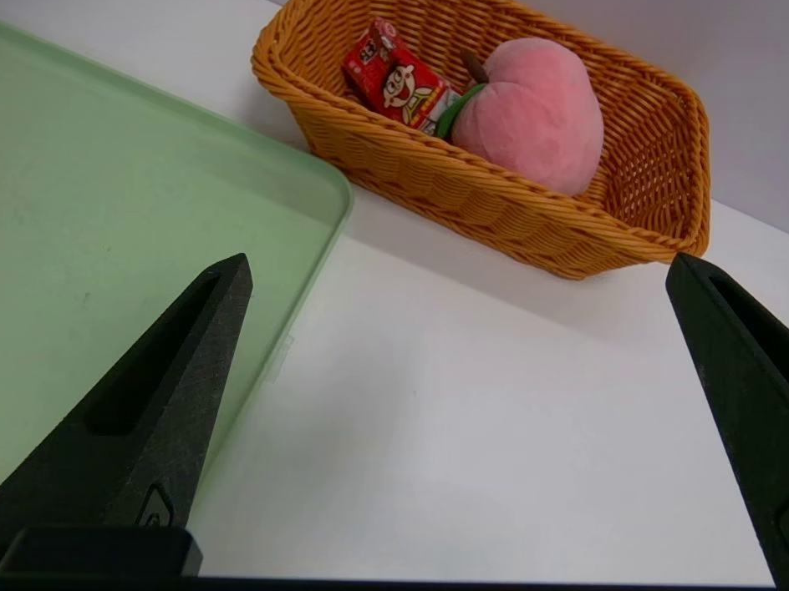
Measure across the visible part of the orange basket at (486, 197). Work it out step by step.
Real size ≈ 29.0 cm
Edge pixels: (273, 19), (708, 218)
Apparent size = √((708 − 273)² + (218 − 19)²) = 478 px
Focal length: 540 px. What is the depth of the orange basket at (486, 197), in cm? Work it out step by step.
Depth = focal length × real size ÷ apparent size = 540 × 29.0 ÷ 478 = 32.8 cm
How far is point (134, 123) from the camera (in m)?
0.360
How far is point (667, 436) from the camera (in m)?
0.346
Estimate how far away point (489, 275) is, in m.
0.376
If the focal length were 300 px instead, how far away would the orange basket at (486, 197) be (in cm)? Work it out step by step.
Depth = focal length × real size ÷ apparent size = 300 × 29.0 ÷ 478 = 18.2 cm
